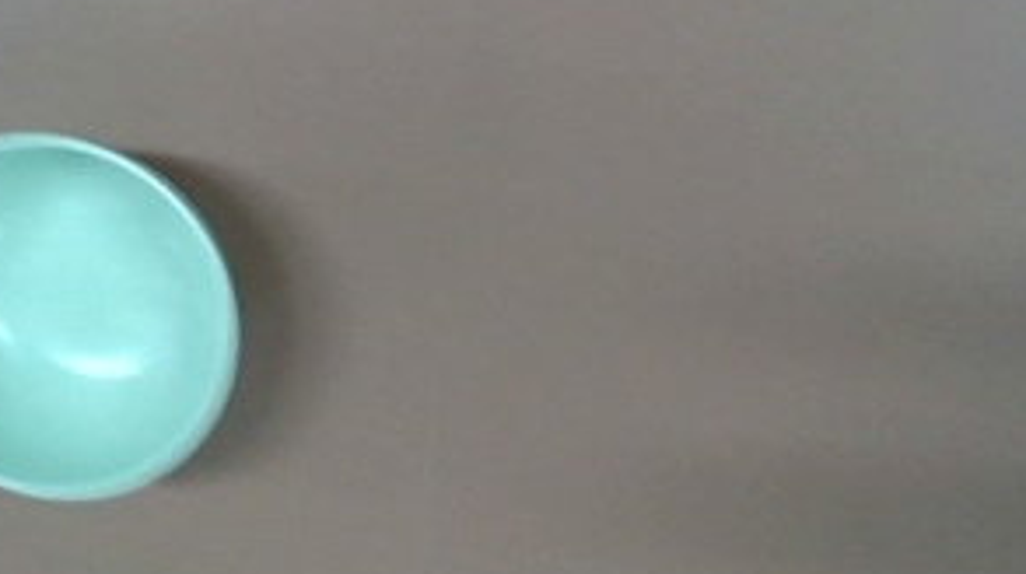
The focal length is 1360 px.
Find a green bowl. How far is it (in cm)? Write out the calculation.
Pixel: (50, 320)
Edges: (50, 138), (50, 498)
Size in pixels = 498 − 138 = 360 px
Real size ≈ 13.6 cm
Depth = focal length × real size / size in pixels = 1360 × 13.6 / 360 = 51.4 cm
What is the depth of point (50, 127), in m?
0.528
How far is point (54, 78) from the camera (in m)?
0.523
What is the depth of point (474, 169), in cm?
52.0
